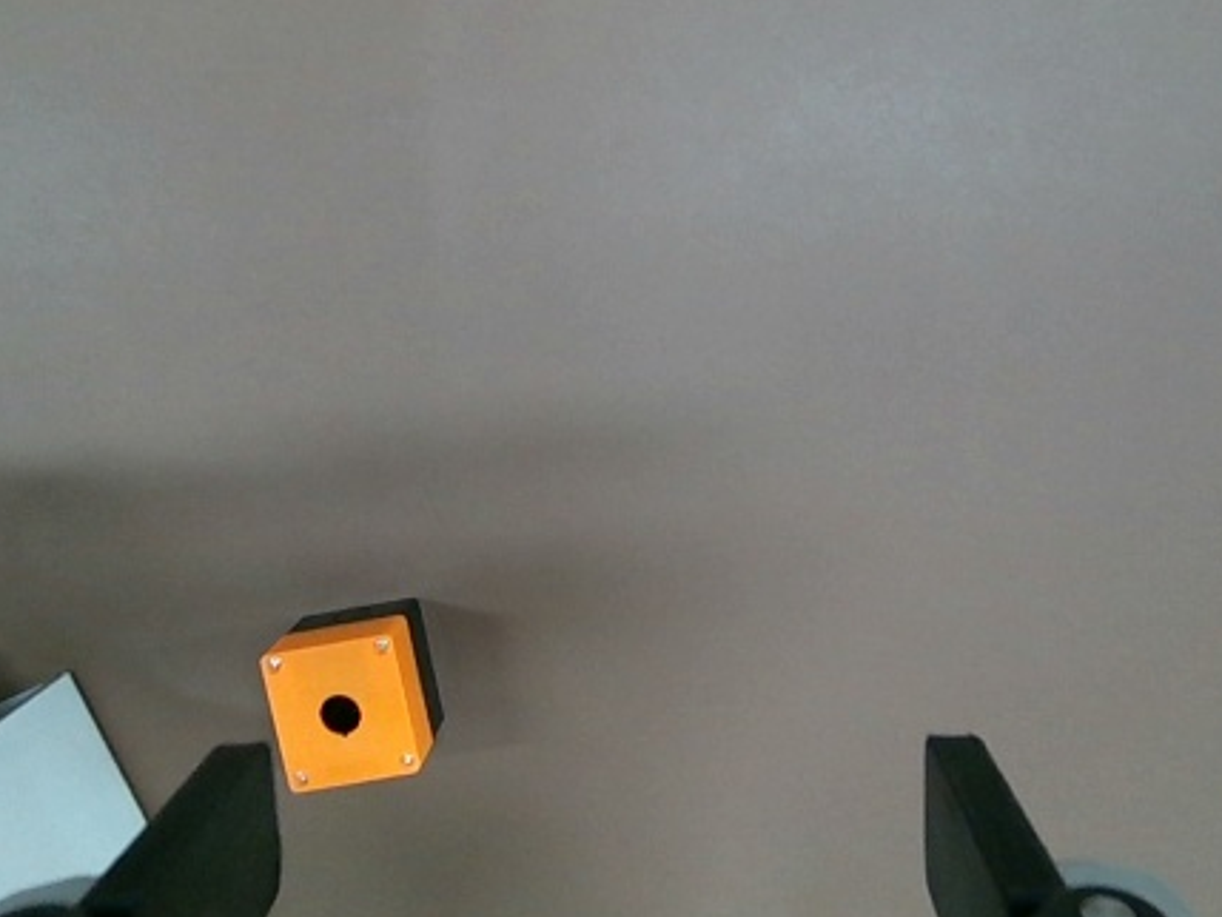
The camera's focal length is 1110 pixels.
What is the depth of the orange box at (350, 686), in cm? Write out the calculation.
True span ≈ 9.0 cm
Edges: (336, 614), (369, 779)
Span in pixels = √((369 − 336)² + (779 − 614)²) = 168 px
Distance from the camera = focal length × true span ÷ span in pixels = 1110 × 9.0 ÷ 168 = 59.5 cm
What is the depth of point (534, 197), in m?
0.616
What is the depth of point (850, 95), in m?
0.607
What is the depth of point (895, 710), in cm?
64.8
